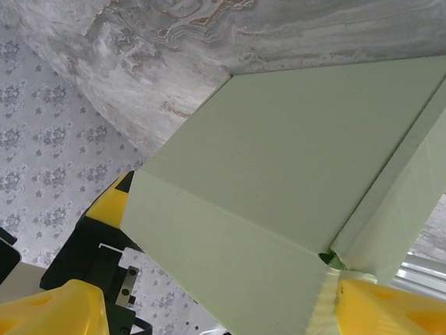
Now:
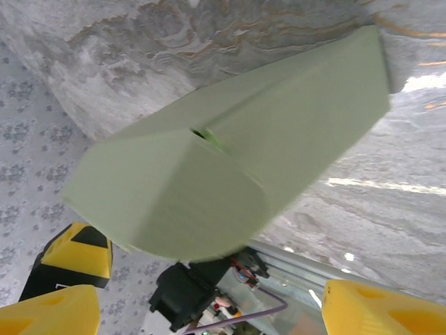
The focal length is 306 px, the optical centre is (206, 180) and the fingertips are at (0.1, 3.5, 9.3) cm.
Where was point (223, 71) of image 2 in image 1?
[241, 33]
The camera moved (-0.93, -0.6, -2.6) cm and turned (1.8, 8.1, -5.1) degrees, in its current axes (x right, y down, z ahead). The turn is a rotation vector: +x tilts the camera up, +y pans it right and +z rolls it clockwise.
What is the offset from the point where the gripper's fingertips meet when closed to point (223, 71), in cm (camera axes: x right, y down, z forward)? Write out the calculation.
In image 1: (241, 33)
Lens distortion: small
With the camera's turn undone = (241, 33) rotated by (-1.8, -8.1, 5.1) degrees = (210, 48)
Disparity in y = 48 - 71 = -23 px
Pixels from centre = 48 - 180 = -132 px
Depth = (focal length × move down - pixels from centre × move ahead) / disparity = (306 × (-0.6) - (-132) × (-2.6)) / (-23) = (-183.6 - 343.2) / (-23) = -526.8 / (-23) = 22.9 cm
Right of the camera = (x - centre x) × depth / focal length = (223 - 206) × 22.9 / 306 = 1.3 cm
Down from the camera = (y - centre y) × depth / focal length = (71 - 180) × 22.9 / 306 = -8.2 cm
Offset = (right, down, depth) - fingertips = (1.3, -8.2, 22.9) - (0.1, 3.5, 9.3) = (1.2, -11.7, 13.6) cm
Between the fingers? no
